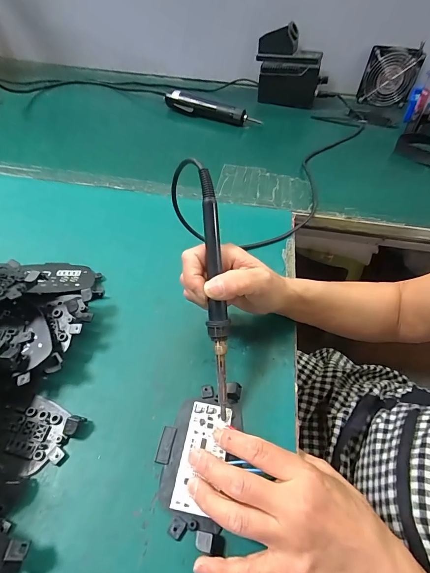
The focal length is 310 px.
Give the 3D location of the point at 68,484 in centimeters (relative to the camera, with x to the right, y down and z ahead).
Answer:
(-11.7, 15.8, 24.4)

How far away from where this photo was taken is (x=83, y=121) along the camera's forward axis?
820 mm

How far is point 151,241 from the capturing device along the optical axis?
1.729 ft

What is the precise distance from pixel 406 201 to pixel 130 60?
42.15 inches

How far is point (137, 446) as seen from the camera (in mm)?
265

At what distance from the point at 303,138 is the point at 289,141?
3.5cm

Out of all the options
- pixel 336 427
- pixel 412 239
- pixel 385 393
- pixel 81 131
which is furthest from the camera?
pixel 81 131

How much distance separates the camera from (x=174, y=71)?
51.76 inches

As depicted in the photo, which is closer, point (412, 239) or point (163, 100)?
point (412, 239)

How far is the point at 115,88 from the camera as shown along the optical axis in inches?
32.27

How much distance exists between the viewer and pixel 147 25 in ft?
3.608

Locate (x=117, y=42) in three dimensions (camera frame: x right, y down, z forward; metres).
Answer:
(-0.359, -0.895, 1.129)

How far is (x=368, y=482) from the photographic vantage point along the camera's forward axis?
35.7 cm

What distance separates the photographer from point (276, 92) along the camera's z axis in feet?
2.591

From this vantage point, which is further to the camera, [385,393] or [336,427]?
[385,393]

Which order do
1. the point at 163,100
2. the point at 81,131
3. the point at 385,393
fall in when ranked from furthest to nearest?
the point at 81,131 > the point at 163,100 > the point at 385,393

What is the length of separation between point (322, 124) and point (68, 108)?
0.653 metres

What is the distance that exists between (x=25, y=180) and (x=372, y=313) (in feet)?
1.862

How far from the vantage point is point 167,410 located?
0.285 m

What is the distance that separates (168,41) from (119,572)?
1455mm

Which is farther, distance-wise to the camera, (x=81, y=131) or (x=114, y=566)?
(x=81, y=131)

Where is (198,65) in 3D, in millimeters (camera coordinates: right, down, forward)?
(-67, -900, 1248)

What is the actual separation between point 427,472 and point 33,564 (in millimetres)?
348
